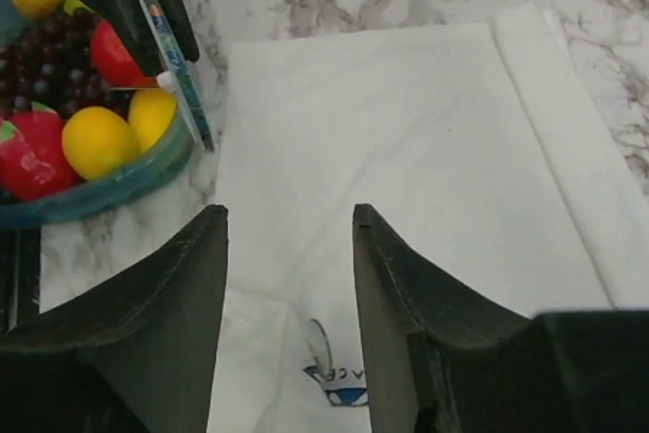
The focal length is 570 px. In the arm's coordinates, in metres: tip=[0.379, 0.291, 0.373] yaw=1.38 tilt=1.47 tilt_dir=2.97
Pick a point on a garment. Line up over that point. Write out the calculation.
Garment: pixel (424, 140)
Going straight down, the gripper lands at: (385, 418)
Gap right in the image ≈ 0.058 m
Gap up in the image ≈ 0.248 m
Image right, in the arm's axes = (cos(yaw), sin(yaw)) = (cos(1.38), sin(1.38)) = (0.190, 0.982)
Image up, in the arm's axes = (-sin(yaw), cos(yaw)) = (-0.982, 0.190)
Move = gap right * image right + gap up * image up = 0.058 * (0.190, 0.982) + 0.248 * (-0.982, 0.190) = (-0.233, 0.104) m
Goal = tip + move = (0.379, 0.291) + (-0.233, 0.104) = (0.146, 0.395) m
Distance to move = sqrt((-0.233)^2 + 0.104^2) = 0.255 m
Lined up before moving (within 0.02 m)? 0.255 >= 0.02, so no
